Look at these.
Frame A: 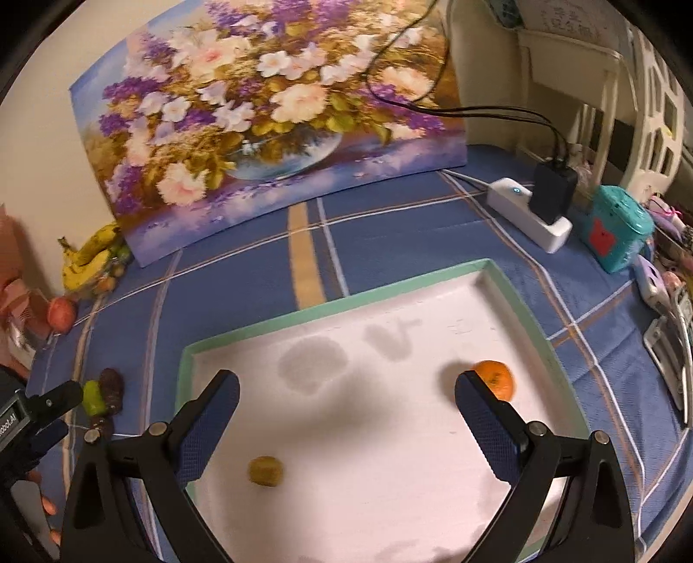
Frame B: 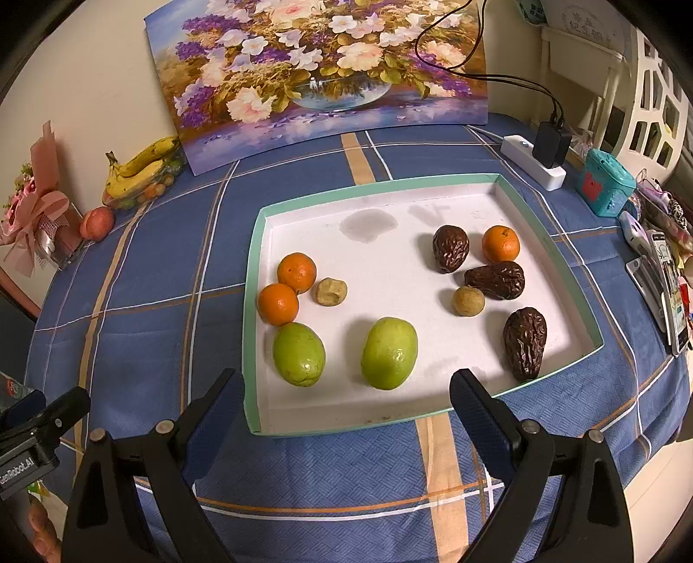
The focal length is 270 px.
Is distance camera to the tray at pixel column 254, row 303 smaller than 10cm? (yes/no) No.
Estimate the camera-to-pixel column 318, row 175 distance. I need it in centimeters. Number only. 33.8
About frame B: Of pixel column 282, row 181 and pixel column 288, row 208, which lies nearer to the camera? pixel column 288, row 208
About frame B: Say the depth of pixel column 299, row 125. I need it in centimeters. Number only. 39.1
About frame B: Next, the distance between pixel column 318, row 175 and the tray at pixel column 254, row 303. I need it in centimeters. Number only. 21.3
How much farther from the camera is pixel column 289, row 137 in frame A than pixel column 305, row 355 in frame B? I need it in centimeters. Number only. 13.1
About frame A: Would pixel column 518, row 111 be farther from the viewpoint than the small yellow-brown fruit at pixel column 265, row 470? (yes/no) Yes.
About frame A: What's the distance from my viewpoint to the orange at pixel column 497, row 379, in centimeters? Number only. 14.7
